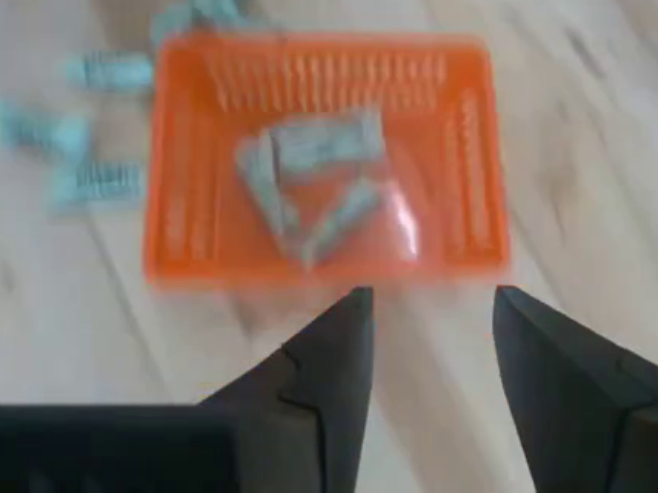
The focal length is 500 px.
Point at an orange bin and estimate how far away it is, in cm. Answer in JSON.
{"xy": [240, 80], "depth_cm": 25.0}
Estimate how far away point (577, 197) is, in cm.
29.1
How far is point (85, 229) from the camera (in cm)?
25.4
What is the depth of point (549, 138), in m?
0.298
